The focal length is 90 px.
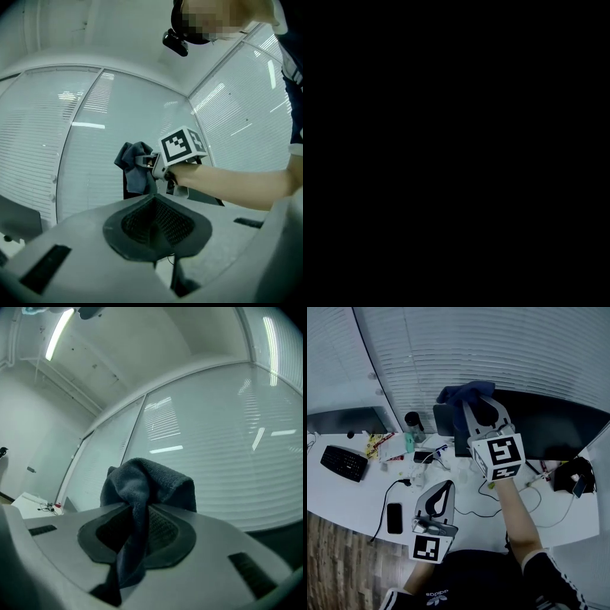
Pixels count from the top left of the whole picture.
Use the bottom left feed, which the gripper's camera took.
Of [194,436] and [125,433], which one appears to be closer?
[194,436]

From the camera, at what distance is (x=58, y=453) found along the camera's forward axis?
1600 millimetres

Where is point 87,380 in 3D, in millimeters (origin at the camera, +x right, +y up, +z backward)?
(-1771, 2325, -1683)

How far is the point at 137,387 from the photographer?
1.431 metres

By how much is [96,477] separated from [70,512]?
0.475m

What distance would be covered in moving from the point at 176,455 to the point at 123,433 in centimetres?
57.2

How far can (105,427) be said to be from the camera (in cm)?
122.7

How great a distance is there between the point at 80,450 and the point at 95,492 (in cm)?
164.9

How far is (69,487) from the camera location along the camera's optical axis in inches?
38.11

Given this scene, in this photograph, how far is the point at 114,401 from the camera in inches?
80.52

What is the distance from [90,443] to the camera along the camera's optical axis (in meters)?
1.339

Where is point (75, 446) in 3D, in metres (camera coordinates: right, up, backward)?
(-2.173, 0.354, -2.041)

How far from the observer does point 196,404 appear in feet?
1.573

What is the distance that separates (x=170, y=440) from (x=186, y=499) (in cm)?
39.0

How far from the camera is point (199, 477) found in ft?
1.014

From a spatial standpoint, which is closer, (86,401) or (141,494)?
(141,494)

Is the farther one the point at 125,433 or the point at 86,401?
the point at 86,401
